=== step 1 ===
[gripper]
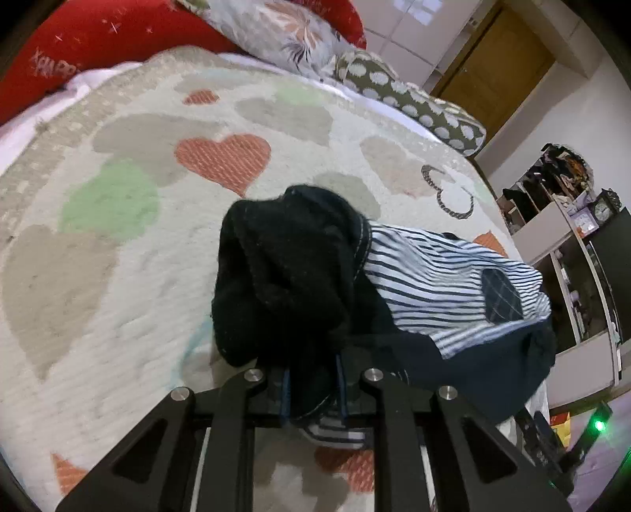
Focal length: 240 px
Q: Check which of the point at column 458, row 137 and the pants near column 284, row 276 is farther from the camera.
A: point at column 458, row 137
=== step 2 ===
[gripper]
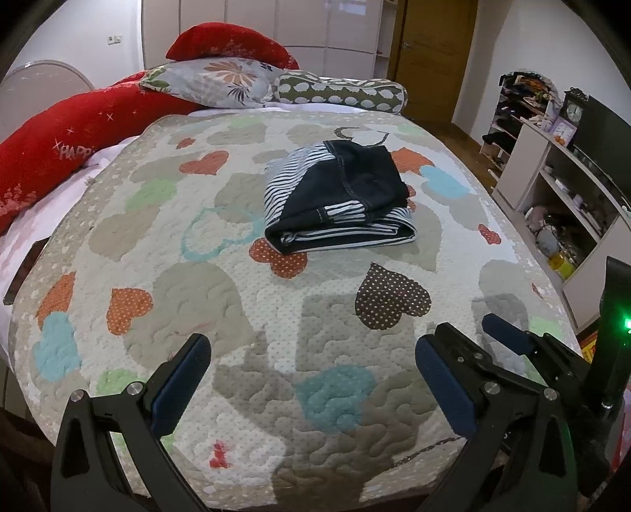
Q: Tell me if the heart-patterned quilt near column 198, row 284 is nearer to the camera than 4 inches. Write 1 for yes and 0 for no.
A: 0
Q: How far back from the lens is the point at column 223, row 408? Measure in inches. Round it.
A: 6
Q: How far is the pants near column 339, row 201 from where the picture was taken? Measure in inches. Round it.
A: 9
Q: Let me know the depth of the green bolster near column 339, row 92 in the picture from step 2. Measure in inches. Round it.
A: 23
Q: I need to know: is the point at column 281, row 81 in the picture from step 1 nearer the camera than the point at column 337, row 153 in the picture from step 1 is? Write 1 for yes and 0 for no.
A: 0
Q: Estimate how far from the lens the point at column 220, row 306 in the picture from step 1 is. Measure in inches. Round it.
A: 4
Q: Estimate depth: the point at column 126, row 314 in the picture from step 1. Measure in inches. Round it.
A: 4
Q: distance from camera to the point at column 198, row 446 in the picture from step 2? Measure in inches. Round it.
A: 5
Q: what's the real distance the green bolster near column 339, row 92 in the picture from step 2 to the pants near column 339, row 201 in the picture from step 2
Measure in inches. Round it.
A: 23
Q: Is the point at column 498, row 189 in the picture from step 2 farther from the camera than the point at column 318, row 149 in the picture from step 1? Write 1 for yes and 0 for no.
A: 1
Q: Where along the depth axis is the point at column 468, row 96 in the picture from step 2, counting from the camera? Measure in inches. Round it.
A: 76
